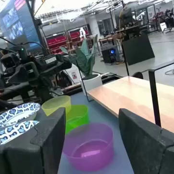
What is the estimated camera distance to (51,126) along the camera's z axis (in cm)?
7.8

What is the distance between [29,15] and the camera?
0.994 metres

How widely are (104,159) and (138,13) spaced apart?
492.7 centimetres

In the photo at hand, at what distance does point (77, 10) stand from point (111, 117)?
13.749 ft

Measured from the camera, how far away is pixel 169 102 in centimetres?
38.0

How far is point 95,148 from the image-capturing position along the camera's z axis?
0.362 meters

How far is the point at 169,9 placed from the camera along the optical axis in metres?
4.547

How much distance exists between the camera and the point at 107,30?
14.480 feet

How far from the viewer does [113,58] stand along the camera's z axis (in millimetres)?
4174

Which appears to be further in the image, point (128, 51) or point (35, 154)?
point (128, 51)

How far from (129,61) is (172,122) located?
135.91 inches

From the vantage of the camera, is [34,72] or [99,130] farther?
[34,72]

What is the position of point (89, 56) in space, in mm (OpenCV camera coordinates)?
(8, -124, 640)

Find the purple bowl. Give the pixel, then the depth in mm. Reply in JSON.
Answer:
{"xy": [88, 142], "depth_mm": 384}

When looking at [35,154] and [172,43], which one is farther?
[172,43]

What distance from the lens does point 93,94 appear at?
557 millimetres

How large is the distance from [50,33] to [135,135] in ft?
14.468

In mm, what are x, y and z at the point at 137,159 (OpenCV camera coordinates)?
(25, 37, 80)
